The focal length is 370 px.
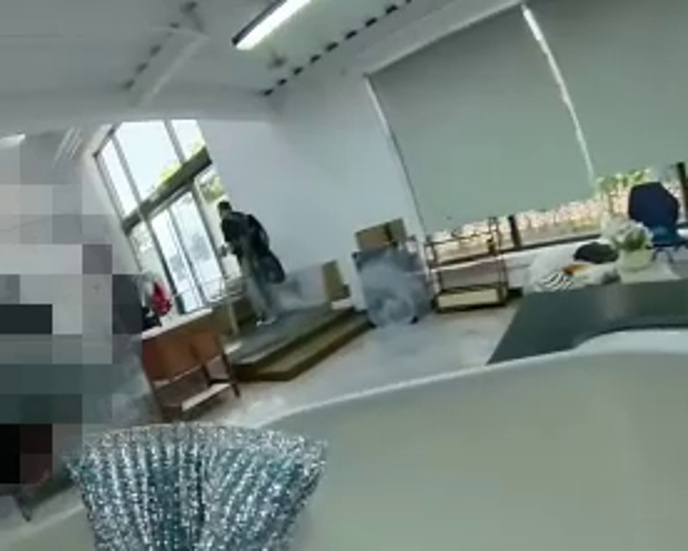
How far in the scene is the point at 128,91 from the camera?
2.971 metres

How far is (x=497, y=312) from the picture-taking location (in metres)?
3.527

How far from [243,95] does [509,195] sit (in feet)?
9.494

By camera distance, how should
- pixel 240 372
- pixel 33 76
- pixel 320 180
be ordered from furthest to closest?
pixel 320 180
pixel 240 372
pixel 33 76

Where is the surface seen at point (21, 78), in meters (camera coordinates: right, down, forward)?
(-2.040, -1.623, 2.064)

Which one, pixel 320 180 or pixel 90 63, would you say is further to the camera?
pixel 320 180

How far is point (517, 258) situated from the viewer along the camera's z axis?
3806 mm

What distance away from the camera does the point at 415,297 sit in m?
3.970

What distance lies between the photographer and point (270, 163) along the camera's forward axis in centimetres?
489.7

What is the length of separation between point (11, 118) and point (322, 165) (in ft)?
10.646

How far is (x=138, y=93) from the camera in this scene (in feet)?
9.615

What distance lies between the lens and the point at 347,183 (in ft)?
15.069

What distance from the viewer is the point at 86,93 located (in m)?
2.655

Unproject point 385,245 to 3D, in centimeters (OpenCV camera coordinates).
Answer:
(40.1, -29.3, 403.0)

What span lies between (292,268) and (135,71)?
297.3cm

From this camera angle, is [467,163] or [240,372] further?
[467,163]

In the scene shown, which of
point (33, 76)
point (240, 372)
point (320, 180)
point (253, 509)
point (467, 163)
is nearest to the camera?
point (253, 509)

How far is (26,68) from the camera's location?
2.019 m

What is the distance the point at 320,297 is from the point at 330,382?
6.579 feet

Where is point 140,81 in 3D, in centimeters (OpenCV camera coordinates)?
(-149.6, -172.9, 287.4)

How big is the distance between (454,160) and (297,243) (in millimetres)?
2032

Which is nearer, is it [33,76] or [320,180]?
[33,76]

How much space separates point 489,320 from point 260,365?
2.027 m
